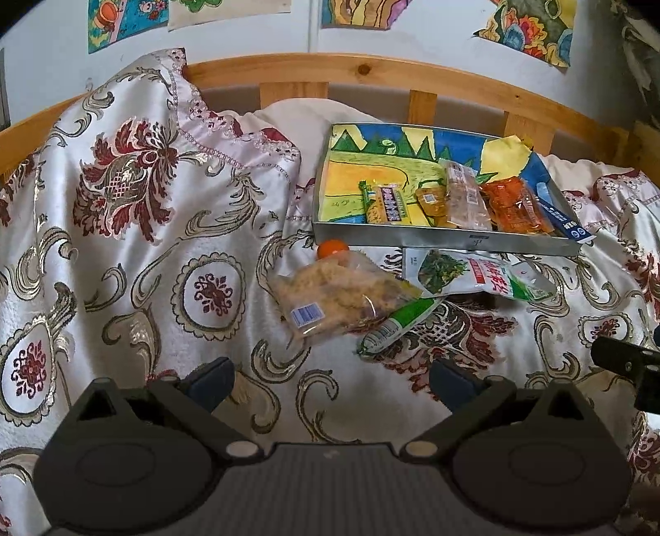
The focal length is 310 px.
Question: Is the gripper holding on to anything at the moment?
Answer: No, its jaws are open and empty.

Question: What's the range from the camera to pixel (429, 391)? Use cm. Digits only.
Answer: 20.5

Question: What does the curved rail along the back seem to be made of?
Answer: It seems to be made of light-coloured wood.

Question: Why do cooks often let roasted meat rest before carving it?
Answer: Resting helps the meat keep more of its juices when it is cut.

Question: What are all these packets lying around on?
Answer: A bed with a patterned cover

